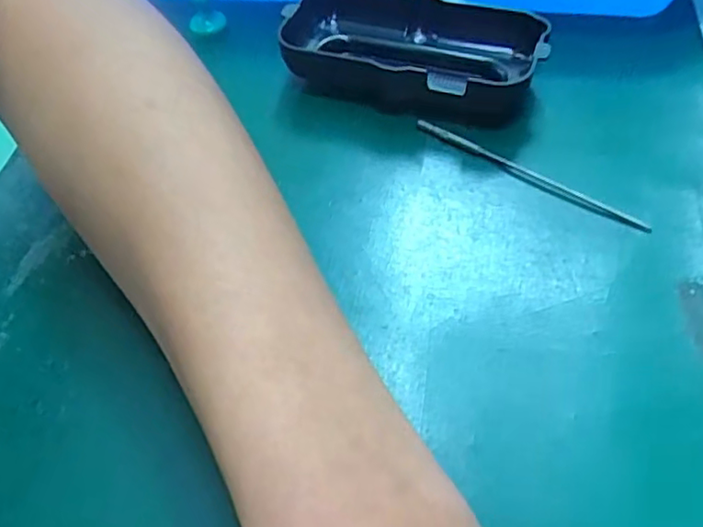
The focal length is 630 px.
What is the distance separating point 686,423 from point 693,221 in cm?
7.6

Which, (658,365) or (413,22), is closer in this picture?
(658,365)

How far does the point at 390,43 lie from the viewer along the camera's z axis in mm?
288

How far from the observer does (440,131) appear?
258mm

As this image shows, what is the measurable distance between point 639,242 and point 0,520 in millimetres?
220

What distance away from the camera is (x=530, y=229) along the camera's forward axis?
228 mm

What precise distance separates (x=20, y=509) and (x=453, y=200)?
173 millimetres

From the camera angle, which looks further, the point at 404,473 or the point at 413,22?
the point at 413,22

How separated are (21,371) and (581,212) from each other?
0.661ft

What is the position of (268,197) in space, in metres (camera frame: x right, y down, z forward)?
(-0.026, -0.021, 0.195)

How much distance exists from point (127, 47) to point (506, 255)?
0.483 ft

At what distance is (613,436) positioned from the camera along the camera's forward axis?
182 mm

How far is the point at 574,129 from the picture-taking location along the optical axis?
259 mm

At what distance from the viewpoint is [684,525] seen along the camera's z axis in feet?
0.549

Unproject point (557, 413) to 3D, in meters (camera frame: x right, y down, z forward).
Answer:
(0.061, 0.044, 0.186)

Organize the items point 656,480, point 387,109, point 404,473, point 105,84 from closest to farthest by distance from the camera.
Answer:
point 404,473 < point 656,480 < point 105,84 < point 387,109

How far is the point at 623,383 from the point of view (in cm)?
19.1

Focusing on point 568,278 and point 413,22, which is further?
point 413,22

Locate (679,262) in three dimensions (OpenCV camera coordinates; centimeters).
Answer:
(10.9, 0.0, 21.0)

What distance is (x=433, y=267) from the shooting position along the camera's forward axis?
0.722 feet

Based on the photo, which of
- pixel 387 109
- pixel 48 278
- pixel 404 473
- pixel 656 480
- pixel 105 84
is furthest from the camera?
pixel 387 109

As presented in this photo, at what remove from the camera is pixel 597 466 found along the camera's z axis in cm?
17.8

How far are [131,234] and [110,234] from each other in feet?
0.054
